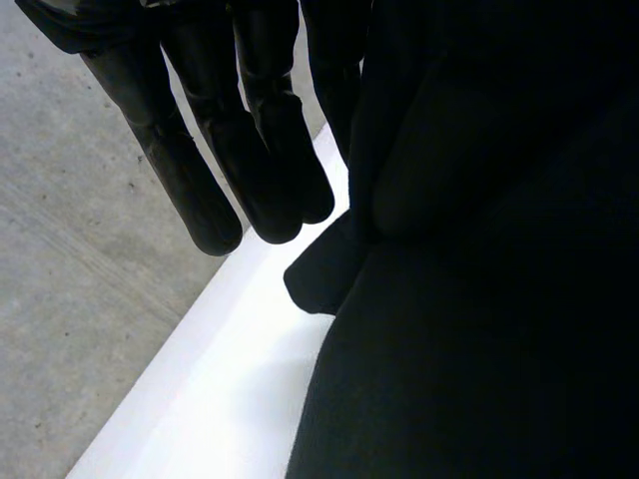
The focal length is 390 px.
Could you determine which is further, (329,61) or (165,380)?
(165,380)

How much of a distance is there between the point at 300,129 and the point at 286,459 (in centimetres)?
12.0

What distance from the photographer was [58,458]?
371 millimetres

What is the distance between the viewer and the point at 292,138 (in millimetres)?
141

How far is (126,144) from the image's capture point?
1.635 feet

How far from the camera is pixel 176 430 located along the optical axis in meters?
0.235

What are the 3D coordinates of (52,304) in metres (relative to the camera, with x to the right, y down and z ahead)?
(-0.278, 0.064, 0.402)

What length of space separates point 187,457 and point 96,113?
17.65 inches

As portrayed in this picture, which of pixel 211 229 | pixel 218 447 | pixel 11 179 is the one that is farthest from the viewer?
pixel 11 179

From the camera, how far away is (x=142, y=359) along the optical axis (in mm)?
439

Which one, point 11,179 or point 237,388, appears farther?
point 11,179

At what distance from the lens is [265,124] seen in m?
0.141

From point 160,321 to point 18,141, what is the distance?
0.252 metres

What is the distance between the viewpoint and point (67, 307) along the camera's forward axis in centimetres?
41.0

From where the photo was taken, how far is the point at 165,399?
29.6 cm

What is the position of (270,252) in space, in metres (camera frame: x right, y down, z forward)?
(-0.047, 0.009, 0.367)

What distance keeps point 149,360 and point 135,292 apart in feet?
0.261

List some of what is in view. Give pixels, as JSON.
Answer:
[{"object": "garment", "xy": [480, 299]}]
